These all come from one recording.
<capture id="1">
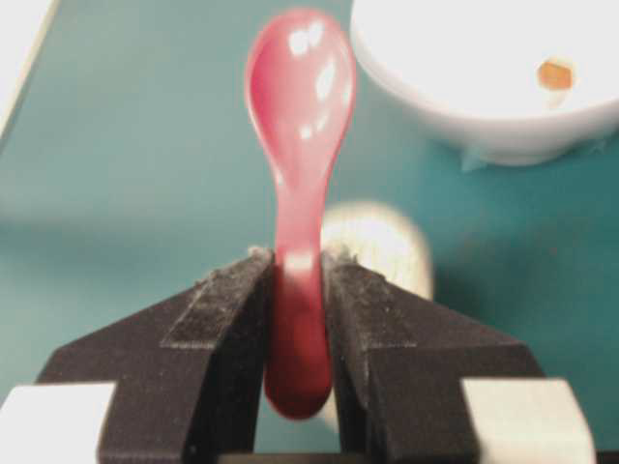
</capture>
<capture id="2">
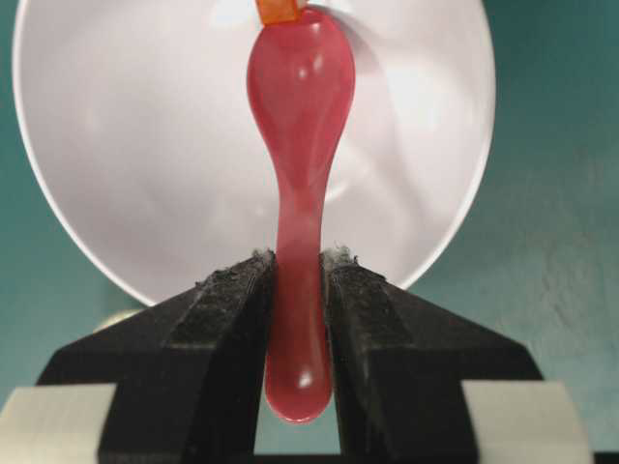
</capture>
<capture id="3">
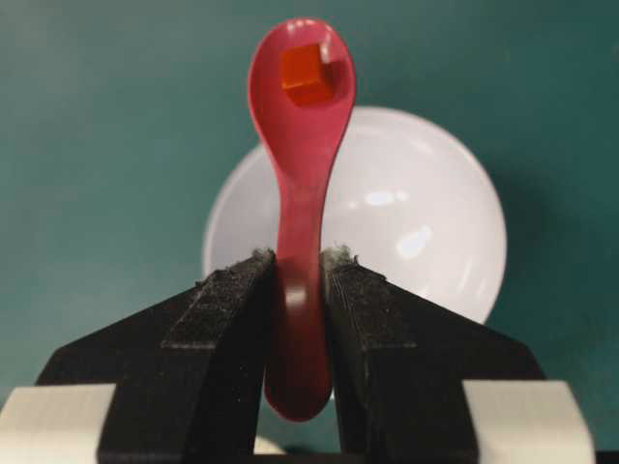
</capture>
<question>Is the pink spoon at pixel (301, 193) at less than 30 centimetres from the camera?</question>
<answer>Yes.</answer>
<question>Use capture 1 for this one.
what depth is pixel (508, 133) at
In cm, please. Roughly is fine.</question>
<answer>Along the camera's viewing axis, pixel (508, 133) is 24 centimetres out.</answer>
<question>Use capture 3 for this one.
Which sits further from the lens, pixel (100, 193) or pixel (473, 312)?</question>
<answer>Between pixel (473, 312) and pixel (100, 193), the more distant from the lens is pixel (100, 193).</answer>
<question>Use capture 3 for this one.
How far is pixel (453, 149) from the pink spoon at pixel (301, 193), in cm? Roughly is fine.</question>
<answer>The vector from pixel (453, 149) to the pink spoon at pixel (301, 193) has a length of 18 centimetres.</answer>
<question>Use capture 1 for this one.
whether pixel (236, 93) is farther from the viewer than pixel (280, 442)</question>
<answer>Yes.</answer>
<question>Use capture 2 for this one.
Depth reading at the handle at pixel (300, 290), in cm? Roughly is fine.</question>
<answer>The camera depth at the handle at pixel (300, 290) is 16 centimetres.</answer>
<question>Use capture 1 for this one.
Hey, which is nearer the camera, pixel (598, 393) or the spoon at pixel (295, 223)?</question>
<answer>Of pixel (598, 393) and the spoon at pixel (295, 223), the camera is closer to the spoon at pixel (295, 223).</answer>
